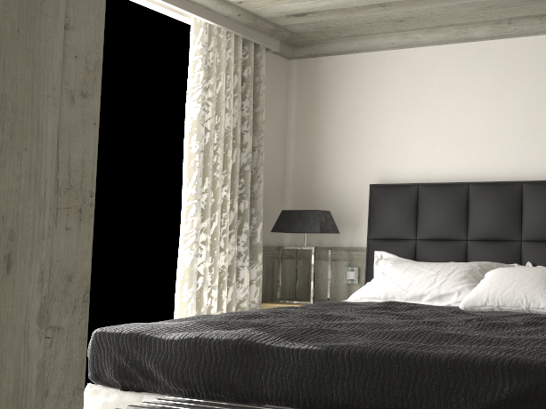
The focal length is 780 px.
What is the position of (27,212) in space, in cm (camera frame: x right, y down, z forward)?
(-31, 1, 106)

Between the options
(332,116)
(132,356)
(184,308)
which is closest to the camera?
(132,356)

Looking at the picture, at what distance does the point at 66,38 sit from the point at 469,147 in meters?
4.74

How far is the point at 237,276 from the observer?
18.9 ft

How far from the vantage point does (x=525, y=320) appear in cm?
362

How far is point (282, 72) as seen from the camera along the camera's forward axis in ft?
21.1

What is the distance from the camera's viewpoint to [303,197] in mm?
6354

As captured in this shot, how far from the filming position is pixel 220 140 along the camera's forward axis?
18.2 feet

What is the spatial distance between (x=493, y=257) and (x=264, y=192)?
1.91 m

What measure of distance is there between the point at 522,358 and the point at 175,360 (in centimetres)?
138

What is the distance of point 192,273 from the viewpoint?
17.4 ft

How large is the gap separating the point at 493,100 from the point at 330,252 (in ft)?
5.50

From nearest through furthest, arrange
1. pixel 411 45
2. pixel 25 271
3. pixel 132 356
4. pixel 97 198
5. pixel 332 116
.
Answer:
pixel 25 271, pixel 132 356, pixel 97 198, pixel 411 45, pixel 332 116

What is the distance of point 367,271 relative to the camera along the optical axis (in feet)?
19.1

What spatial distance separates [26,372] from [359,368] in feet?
6.02

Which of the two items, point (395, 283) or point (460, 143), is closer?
point (395, 283)

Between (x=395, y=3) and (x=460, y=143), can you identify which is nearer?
(x=395, y=3)

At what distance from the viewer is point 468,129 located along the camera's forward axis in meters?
5.59

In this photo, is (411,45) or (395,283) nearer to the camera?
(395,283)

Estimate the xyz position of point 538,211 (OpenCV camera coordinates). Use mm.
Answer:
(1806, 52, 5129)

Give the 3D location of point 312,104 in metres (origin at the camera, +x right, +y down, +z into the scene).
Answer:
(0.32, -0.82, 6.36)

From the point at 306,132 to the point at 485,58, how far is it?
5.26 ft

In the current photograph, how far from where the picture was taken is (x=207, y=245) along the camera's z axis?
544 cm
